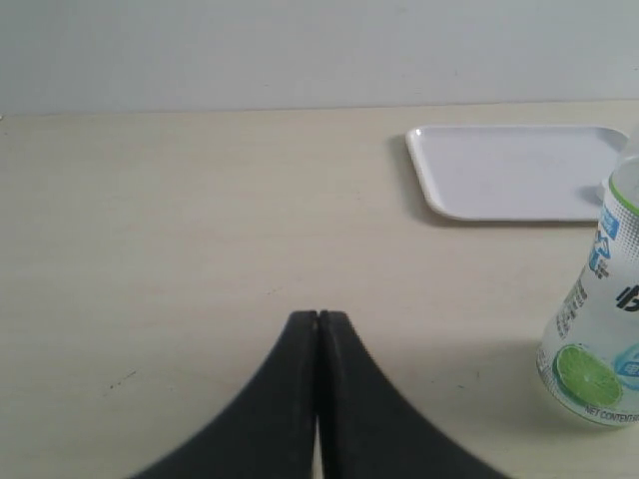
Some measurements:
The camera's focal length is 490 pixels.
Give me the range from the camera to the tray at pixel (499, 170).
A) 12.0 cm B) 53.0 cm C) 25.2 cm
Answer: B
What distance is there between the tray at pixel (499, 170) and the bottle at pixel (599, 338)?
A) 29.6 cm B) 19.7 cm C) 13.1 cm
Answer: A
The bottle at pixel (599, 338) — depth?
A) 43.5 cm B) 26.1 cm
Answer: B
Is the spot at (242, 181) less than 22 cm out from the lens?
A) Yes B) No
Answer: B
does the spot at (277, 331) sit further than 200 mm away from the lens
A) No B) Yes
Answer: B
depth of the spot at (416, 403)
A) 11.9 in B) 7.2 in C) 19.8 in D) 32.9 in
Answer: A
